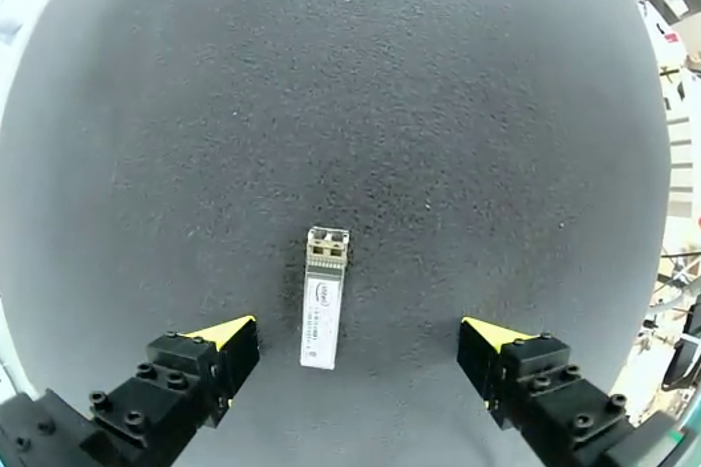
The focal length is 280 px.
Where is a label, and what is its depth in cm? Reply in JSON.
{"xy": [321, 320], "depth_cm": 9.5}
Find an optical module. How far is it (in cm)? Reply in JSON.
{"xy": [324, 248], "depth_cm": 9.2}
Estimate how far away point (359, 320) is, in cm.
10.0
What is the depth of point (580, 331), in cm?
9.3
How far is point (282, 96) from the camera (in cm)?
9.4
